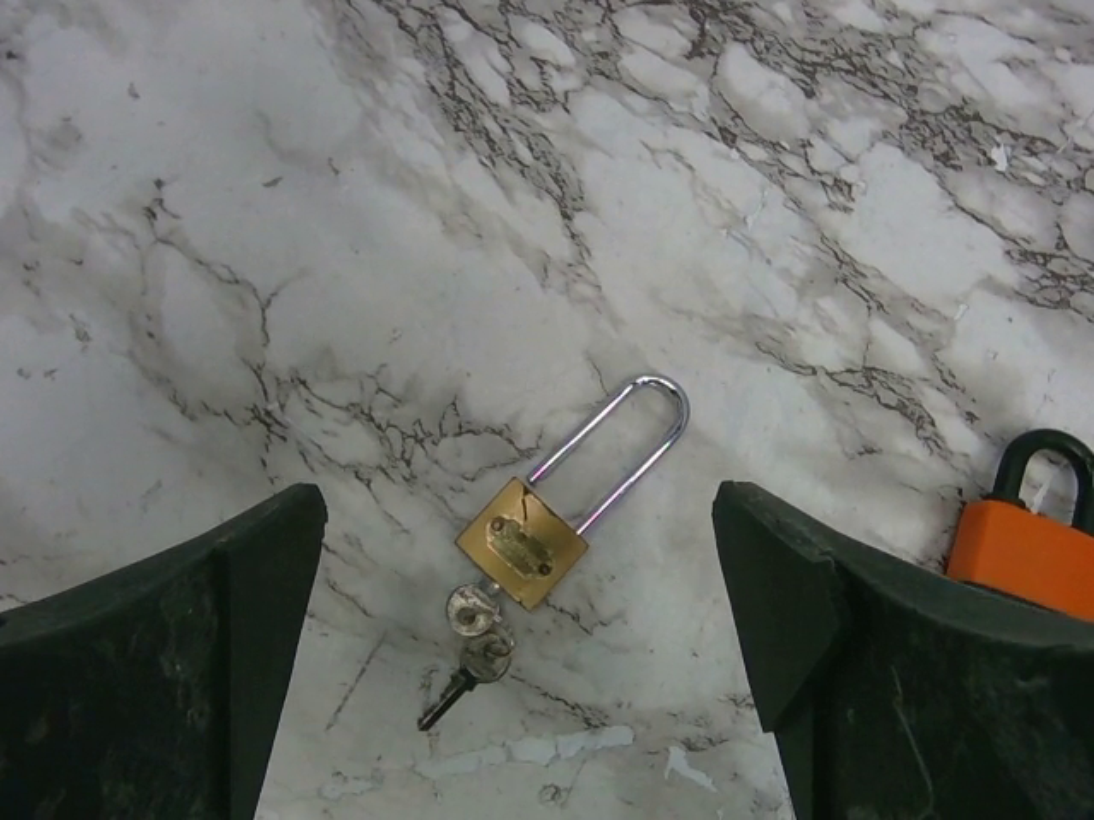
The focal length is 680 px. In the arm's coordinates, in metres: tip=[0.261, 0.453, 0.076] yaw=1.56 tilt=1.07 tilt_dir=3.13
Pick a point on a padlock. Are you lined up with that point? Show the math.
Padlock: pixel (518, 538)
Going straight down, the gripper lands at: (522, 506)
Error right in the image ≈ -0.001 m
Error up in the image ≈ -0.009 m
Image right, in the arm's axes = (cos(yaw), sin(yaw)) = (cos(1.56), sin(1.56)) = (0.011, 1.000)
Image up, in the arm's axes = (-sin(yaw), cos(yaw)) = (-1.000, 0.011)
Move = error right × image right + error up × image up = -0.001 × (0.011, 1.000) + (-0.009) × (-1.000, 0.011) = (0.009, -0.001) m
New position = tip + move = (0.261, 0.453) + (0.009, -0.001) = (0.270, 0.452) m
Distance to move = √(0.009² + (-0.001)²) = 0.009 m
Lined up (within 0.02 m)? 0.009 < 0.02, so yes
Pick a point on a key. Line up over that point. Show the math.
Key: pixel (488, 653)
Going straight down, the gripper lands at: (522, 506)
Error right in the image ≈ -0.011 m
Error up in the image ≈ -0.041 m
Image right, in the arm's axes = (cos(yaw), sin(yaw)) = (cos(1.56), sin(1.56)) = (0.011, 1.000)
Image up, in the arm's axes = (-sin(yaw), cos(yaw)) = (-1.000, 0.011)
Move = error right × image right + error up × image up = -0.011 × (0.011, 1.000) + (-0.041) × (-1.000, 0.011) = (0.041, -0.011) m
New position = tip + move = (0.261, 0.453) + (0.041, -0.011) = (0.302, 0.442) m
Distance to move = √(0.041² + (-0.011)²) = 0.042 m
Lined up before moving (within 0.02 m)? 0.042 ≥ 0.02, so no
